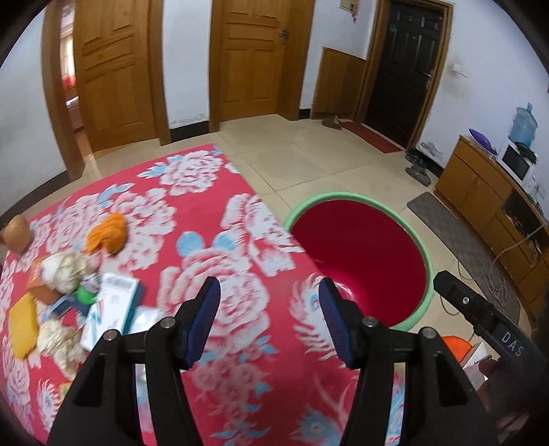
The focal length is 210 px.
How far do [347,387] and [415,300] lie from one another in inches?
7.30

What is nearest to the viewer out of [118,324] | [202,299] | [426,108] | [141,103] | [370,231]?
[202,299]

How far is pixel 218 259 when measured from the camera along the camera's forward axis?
224 millimetres

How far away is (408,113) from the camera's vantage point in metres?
1.80

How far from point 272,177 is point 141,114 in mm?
1326

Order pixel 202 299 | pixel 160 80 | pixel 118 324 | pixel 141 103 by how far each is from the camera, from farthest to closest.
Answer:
pixel 141 103
pixel 160 80
pixel 118 324
pixel 202 299

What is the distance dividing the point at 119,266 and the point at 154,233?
0.210 feet

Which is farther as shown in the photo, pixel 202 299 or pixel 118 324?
pixel 118 324

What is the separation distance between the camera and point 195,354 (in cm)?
6.7

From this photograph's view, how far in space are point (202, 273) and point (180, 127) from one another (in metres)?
1.70

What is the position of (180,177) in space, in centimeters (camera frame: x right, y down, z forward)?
(-15.2, -8.2, 32.0)

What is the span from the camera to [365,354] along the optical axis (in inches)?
2.37

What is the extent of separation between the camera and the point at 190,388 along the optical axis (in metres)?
0.13

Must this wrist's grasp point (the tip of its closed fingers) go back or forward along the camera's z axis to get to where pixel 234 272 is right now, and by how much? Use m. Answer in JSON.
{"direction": "forward", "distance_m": 0.084}

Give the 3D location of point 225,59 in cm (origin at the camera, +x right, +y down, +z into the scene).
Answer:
(-41.6, -149.8, 142.0)

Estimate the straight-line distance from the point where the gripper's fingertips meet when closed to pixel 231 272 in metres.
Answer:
0.10

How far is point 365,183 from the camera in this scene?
136.9 cm

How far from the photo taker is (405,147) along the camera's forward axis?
2028 millimetres

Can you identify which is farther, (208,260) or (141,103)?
(141,103)

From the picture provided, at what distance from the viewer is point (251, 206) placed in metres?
0.28

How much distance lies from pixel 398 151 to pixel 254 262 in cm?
237.8

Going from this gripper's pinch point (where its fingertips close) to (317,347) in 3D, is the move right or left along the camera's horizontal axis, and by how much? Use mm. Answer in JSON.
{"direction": "right", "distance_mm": 41}

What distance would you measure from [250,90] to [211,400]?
2.27 metres

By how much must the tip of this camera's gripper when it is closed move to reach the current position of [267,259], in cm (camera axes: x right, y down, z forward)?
(-0.5, 0.1, 9.9)

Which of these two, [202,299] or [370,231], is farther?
[370,231]

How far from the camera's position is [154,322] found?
5.62 inches

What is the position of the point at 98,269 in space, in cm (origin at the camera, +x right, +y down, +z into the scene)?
(-21.3, 5.2, 19.0)
